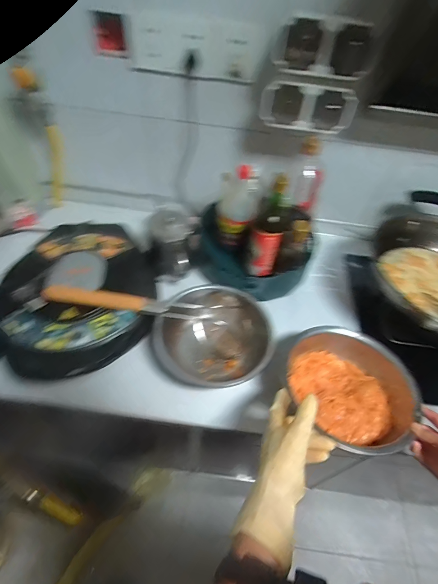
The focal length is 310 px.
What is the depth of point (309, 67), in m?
0.54
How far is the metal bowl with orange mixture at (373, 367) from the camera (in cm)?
56.1
